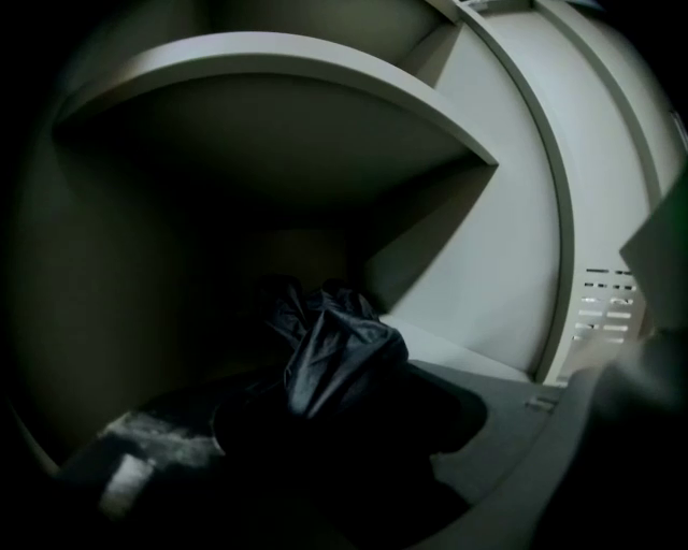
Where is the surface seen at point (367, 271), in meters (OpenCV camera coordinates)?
(0.043, -0.011, 0.343)

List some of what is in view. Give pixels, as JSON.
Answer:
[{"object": "shelf", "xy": [270, 59]}, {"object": "dark folded umbrella", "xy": [335, 347]}]

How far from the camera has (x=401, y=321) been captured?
256mm

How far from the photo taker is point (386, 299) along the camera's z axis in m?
0.293

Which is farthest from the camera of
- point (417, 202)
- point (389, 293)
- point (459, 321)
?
point (389, 293)

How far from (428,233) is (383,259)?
10.6 centimetres

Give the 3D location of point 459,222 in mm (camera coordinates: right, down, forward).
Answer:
(122, -58, 151)

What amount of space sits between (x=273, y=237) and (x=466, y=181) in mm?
347

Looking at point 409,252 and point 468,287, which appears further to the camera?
point 409,252

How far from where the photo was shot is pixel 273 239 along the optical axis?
1.086 ft

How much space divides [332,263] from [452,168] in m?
0.301

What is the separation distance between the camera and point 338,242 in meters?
0.388

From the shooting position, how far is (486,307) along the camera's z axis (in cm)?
13.3

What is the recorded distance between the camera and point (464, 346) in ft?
0.508

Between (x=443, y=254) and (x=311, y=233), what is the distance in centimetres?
28.0

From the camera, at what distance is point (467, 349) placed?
151 mm

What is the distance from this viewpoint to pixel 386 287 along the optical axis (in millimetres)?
288

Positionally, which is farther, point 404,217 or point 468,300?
point 404,217
